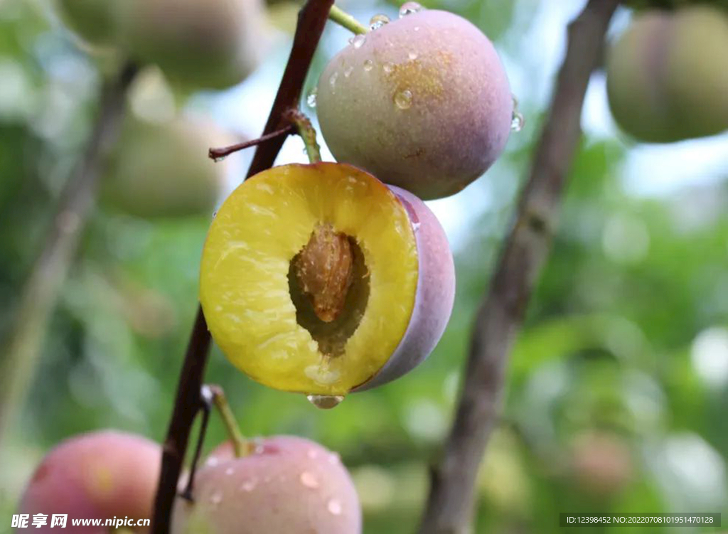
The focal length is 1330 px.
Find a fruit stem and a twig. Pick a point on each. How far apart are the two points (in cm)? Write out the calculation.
Fruit stem: at (230, 422), depth ≈ 31.7 cm
Twig: at (248, 143), depth ≈ 25.3 cm
Offset across the image ≈ 6.1 cm
Depth offset = 31.7 - 25.3 = 6.4 cm
Total distance = sqrt(offset across the image^2 + depth offset^2) = sqrt(6.1^2 + 6.4^2) = 8.8 cm
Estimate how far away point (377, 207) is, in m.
0.25
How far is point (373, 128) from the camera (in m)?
0.26
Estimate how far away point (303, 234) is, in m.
0.26
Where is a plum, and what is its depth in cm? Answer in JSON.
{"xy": [326, 279], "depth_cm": 25.8}
